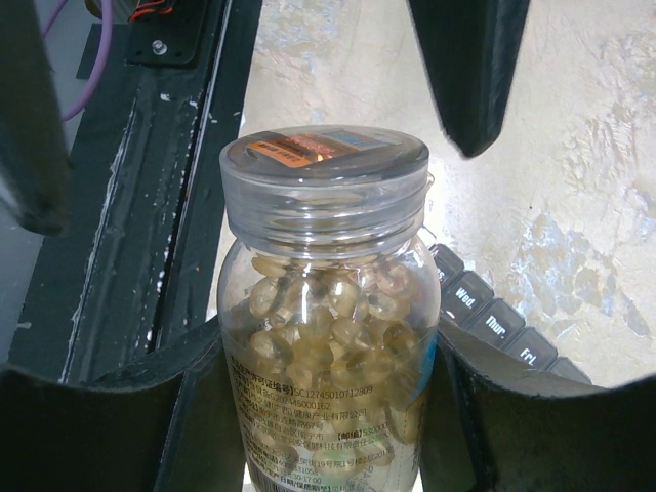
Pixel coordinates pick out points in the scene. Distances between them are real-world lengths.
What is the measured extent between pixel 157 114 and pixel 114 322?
0.191m

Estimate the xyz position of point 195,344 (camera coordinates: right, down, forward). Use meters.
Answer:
(-0.033, 0.021, 0.093)

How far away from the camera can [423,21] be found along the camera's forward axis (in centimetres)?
9.1

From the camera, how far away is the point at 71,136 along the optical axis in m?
0.367

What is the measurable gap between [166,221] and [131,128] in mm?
100

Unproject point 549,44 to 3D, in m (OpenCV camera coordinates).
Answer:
(0.198, -0.193, 0.370)

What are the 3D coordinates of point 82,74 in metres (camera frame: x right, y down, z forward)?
(-0.245, -0.172, 0.385)

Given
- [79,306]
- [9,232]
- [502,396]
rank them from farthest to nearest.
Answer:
[9,232] → [79,306] → [502,396]

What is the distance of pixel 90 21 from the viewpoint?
403 millimetres

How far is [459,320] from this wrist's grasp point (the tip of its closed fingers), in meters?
0.164

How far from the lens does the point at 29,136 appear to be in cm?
7.1

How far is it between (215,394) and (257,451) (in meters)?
0.017

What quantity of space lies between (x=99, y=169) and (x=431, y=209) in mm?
292

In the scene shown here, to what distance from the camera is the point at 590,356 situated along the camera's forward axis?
0.963 feet

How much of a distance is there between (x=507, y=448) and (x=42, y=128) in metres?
0.100

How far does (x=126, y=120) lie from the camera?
0.369m

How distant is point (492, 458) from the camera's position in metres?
0.067

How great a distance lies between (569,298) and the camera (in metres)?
0.306

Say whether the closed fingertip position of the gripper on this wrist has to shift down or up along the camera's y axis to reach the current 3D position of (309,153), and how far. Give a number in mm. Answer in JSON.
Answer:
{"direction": "up", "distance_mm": 36}

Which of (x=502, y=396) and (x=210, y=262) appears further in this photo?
(x=210, y=262)

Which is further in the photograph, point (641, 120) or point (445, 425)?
point (641, 120)

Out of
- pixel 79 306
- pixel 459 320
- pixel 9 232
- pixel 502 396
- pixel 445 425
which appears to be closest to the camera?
pixel 502 396

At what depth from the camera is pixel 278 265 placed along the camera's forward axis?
0.074 meters

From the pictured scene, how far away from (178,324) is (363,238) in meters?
0.292

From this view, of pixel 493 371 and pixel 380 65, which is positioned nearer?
pixel 493 371

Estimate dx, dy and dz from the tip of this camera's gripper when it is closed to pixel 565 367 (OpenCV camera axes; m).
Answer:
(0.157, 0.060, 0.122)

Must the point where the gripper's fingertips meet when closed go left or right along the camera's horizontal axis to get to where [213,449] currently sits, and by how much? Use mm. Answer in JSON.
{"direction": "left", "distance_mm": 26}
